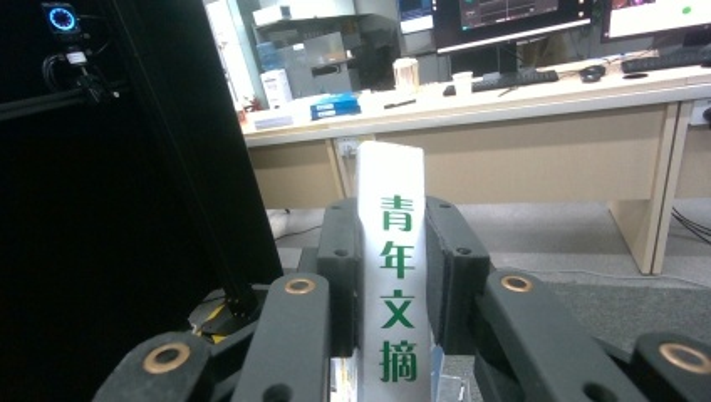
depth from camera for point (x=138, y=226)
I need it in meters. Depth: 1.272 meters.
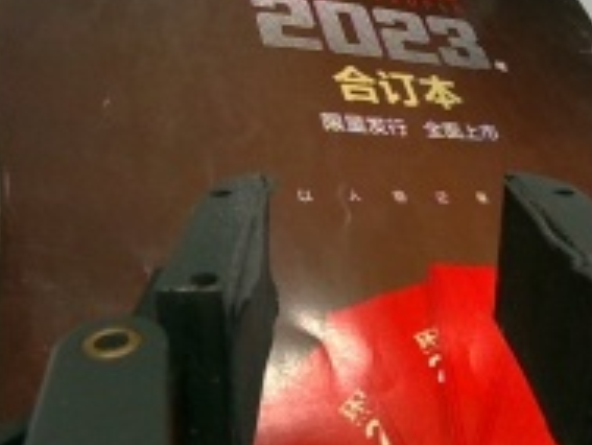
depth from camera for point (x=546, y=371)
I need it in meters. Depth: 0.085 meters.
